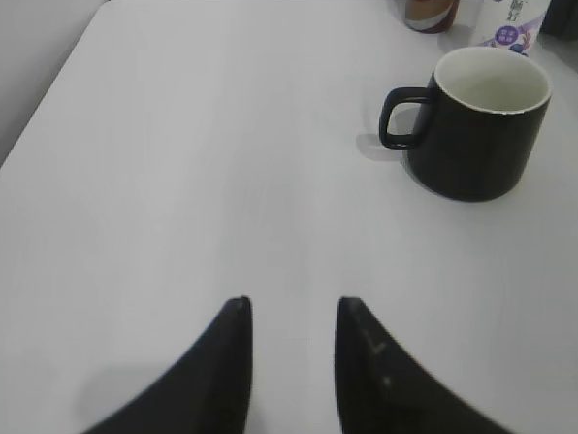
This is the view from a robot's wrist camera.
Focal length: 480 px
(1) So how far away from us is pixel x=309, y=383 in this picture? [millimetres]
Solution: Its depth is about 282 mm.
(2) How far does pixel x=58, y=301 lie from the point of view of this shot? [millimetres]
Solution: Close to 318 mm.
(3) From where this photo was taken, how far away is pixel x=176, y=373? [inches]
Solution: Looks like 3.3 in.
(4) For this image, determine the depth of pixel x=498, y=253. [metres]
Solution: That's 0.341 m.
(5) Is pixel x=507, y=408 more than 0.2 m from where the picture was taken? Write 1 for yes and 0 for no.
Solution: 1
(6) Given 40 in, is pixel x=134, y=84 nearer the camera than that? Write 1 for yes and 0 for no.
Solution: 1
